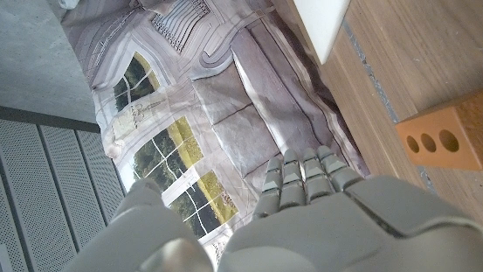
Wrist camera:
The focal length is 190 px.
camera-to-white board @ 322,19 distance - 15.4 inches
